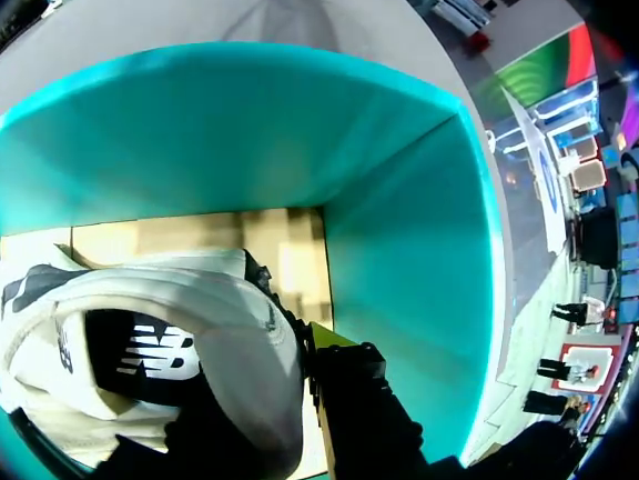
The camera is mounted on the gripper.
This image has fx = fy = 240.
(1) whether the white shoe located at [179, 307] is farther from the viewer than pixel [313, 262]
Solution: No.
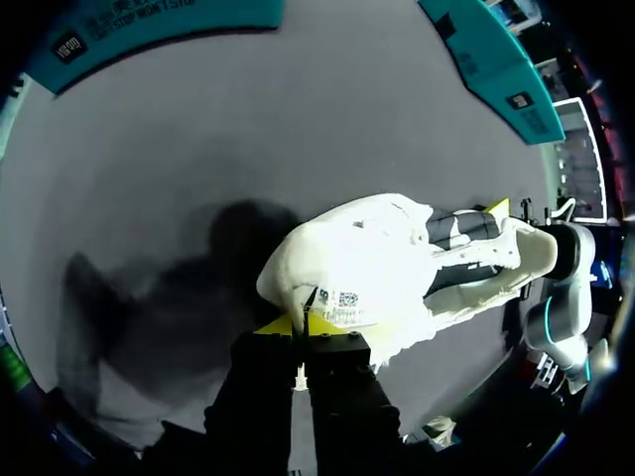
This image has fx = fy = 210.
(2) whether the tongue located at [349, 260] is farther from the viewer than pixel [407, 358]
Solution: No.
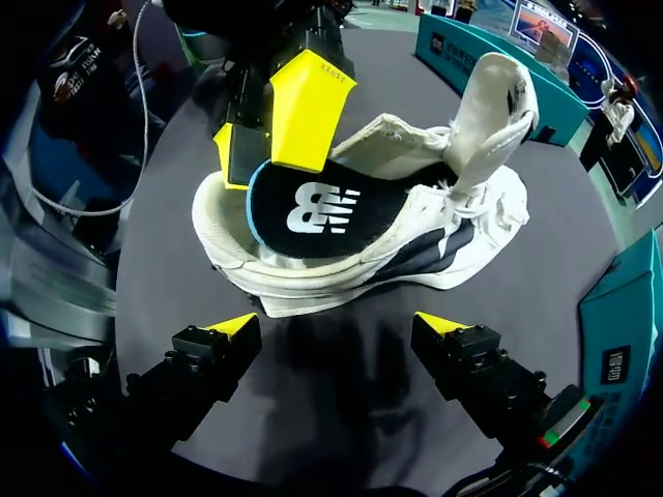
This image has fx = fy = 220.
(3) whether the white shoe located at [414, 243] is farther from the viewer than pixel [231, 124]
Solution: Yes.
